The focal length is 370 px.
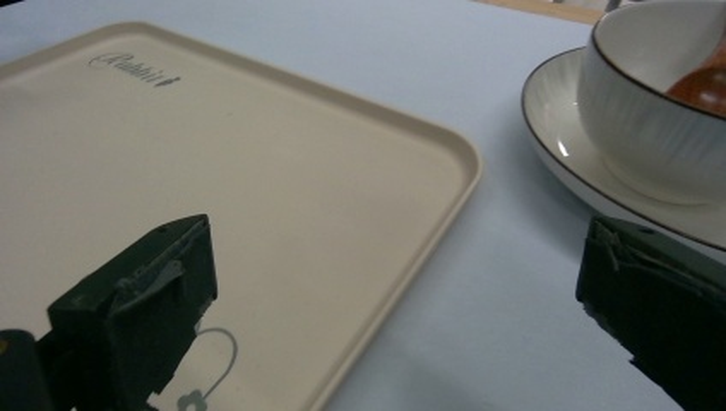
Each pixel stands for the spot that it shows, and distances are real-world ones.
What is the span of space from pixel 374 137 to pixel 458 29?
0.18 meters

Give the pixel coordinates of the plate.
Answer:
[555, 146]

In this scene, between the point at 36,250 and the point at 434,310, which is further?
the point at 36,250

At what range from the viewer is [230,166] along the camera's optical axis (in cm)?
22.4

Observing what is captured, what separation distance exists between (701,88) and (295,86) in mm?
233

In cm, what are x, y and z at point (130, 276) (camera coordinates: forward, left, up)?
(6.2, 3.9, -1.2)

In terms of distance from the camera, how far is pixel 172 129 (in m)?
0.25

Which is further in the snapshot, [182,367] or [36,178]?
[36,178]

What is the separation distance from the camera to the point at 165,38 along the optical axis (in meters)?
0.34

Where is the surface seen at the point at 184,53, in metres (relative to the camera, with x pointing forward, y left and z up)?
(0.326, 0.157, 0.133)

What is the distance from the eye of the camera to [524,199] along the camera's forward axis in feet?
0.66

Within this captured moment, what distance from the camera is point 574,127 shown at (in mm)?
225

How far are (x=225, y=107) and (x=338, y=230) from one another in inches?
5.67

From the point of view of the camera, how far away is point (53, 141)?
24.9 centimetres

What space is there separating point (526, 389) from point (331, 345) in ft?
0.25

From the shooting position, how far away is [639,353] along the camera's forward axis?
0.07m

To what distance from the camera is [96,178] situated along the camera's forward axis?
0.22m
